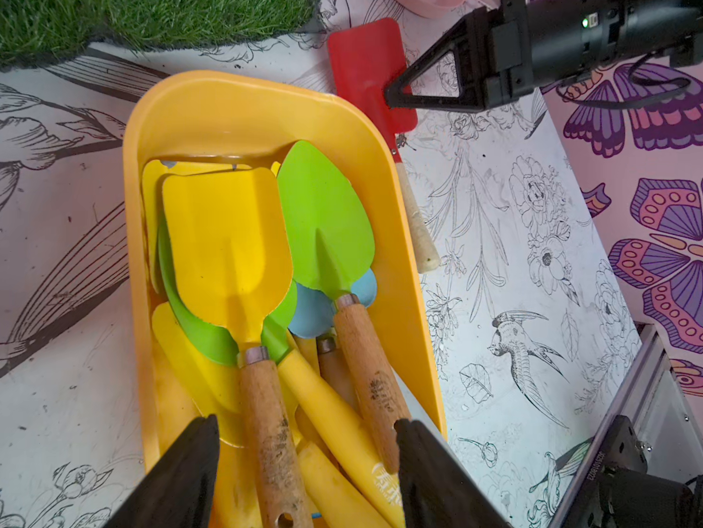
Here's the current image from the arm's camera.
Operator: Need depth of the spot at pixel (86, 291) from the camera.
[a] 8.8 centimeters
[b] 31.2 centimeters
[c] 16.6 centimeters
Robot: [c]
Operator: Which of these is closer to the viewer: the spot at pixel (695, 162) or the spot at pixel (278, 392)?
[a] the spot at pixel (278, 392)
[b] the spot at pixel (695, 162)
Robot: [a]
Operator: dist the spot at pixel (86, 291) to the spot at pixel (695, 162)?
[a] 69.5 centimeters
[b] 125.1 centimeters
Robot: [a]
Operator: What's the camera depth reading for the spot at pixel (132, 260)?
[a] 12.9 centimeters
[b] 21.8 centimeters
[c] 36.8 centimeters
Robot: [a]
Operator: Now find how far the spot at pixel (203, 273) is from the spot at pixel (278, 392).
[a] 15.8 centimeters
[b] 7.3 centimeters
[c] 34.1 centimeters
[d] 3.4 centimeters
Robot: [b]
Operator: How long would a straight line from the spot at pixel (171, 7) to the spot at pixel (132, 260) be?
[a] 2.3 centimeters
[b] 8.7 centimeters
[c] 16.7 centimeters
[d] 4.5 centimeters
Robot: [c]
